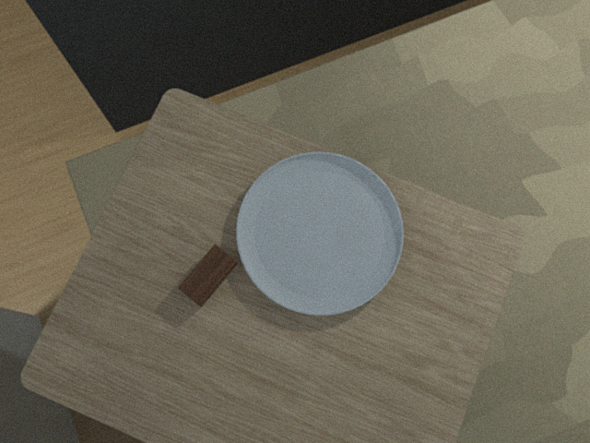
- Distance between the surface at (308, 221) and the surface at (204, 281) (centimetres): 12.4
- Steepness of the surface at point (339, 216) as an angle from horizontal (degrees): 0
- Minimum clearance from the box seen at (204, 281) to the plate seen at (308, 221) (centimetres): 0.5
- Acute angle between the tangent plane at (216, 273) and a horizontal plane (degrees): 0
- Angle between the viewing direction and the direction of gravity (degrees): 14
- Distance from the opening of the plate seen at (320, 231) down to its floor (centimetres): 0.9
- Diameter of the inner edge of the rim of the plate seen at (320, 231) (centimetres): 16.8
